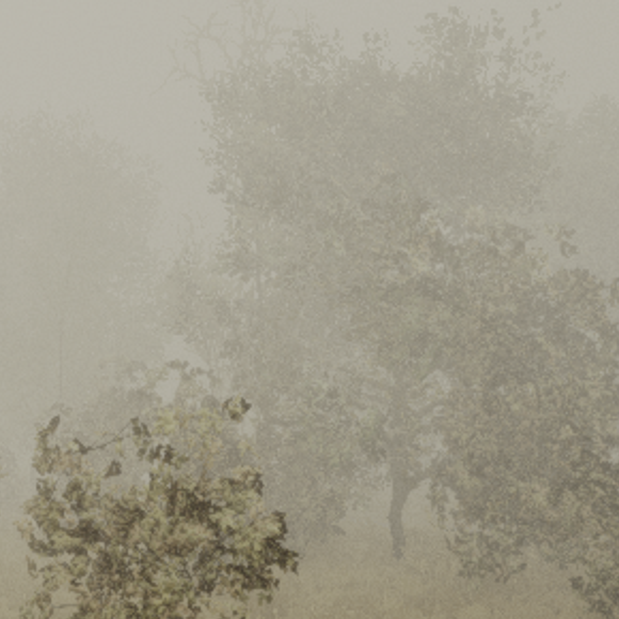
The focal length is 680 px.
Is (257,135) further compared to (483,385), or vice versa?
(257,135)

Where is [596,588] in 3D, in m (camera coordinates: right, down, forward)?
(4.37, 4.26, 13.05)

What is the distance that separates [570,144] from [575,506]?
65.2ft

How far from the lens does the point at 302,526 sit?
19.0 meters

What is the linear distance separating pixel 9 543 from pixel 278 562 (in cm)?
1427

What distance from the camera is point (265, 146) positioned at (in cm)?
1718

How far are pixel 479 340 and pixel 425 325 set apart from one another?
4.60ft

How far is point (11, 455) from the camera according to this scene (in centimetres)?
2561

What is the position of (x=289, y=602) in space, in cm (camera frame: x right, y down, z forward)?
(-58, 547, 1447)

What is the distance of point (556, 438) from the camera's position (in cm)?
1497

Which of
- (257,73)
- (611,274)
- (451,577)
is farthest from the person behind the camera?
(611,274)

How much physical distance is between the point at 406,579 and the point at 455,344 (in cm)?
477

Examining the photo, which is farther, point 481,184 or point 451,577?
point 481,184

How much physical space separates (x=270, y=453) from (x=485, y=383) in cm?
601

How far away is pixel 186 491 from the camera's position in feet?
22.3

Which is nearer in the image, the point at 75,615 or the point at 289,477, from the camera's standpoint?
the point at 75,615

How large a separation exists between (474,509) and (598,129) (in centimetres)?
1859

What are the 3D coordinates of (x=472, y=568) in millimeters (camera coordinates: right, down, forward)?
(2896, 4774, 15066)

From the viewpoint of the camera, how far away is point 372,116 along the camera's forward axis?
18.2 m

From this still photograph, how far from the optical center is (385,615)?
1383 centimetres

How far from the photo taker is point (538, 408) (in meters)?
15.4

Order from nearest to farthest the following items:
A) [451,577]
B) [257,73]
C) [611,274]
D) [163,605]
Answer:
[163,605] → [451,577] → [257,73] → [611,274]

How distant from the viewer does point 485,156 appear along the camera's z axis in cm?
1828
